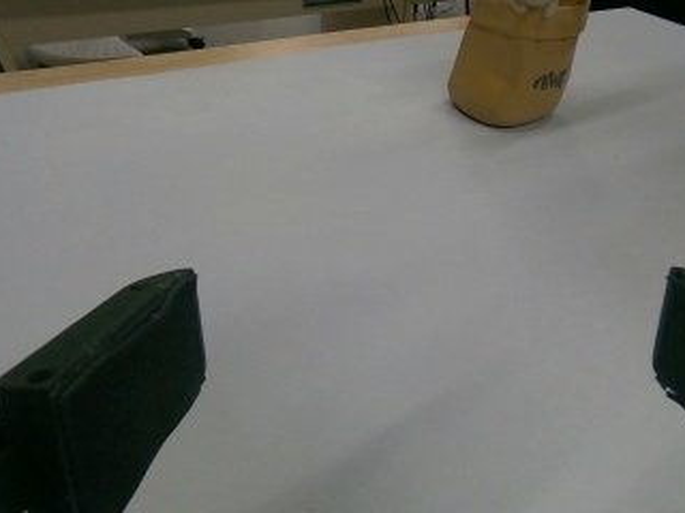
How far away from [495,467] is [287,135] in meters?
0.23

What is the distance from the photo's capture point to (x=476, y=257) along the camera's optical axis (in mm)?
217

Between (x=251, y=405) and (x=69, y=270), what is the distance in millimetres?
106

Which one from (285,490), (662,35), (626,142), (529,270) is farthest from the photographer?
(662,35)

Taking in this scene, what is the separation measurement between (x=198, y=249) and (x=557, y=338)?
0.16 metres

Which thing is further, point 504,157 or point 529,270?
point 504,157

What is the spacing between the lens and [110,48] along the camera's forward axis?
1.68 metres

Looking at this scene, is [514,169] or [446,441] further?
[514,169]

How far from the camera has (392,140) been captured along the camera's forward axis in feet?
0.97

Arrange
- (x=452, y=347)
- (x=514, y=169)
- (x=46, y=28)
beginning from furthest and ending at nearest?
(x=46, y=28) → (x=514, y=169) → (x=452, y=347)

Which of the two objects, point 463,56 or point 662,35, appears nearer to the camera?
point 463,56

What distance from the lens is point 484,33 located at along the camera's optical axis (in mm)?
288

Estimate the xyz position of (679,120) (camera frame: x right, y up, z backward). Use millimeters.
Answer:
(260, 105, -336)

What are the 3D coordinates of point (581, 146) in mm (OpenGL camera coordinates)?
(161, 74, -301)

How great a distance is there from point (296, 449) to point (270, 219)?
4.71 inches

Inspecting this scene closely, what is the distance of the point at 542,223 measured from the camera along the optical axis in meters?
0.24

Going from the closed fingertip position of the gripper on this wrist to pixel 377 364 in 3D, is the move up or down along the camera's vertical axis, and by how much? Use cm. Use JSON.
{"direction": "down", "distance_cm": 3.3}

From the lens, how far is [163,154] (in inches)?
10.84

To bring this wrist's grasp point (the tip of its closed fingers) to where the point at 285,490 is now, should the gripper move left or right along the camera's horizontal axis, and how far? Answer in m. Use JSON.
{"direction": "left", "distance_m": 0.035}

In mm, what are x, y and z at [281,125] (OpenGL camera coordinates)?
(-39, 86, -308)

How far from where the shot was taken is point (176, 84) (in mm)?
347

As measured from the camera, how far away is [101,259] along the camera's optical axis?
211 millimetres

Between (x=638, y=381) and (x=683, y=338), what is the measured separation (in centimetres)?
10.8

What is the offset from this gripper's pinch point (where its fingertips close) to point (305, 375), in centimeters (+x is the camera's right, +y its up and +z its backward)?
(-3.2, -3.5, -5.7)

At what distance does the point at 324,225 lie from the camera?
23.2 centimetres

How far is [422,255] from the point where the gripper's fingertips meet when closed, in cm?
10.7

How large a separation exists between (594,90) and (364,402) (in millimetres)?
347
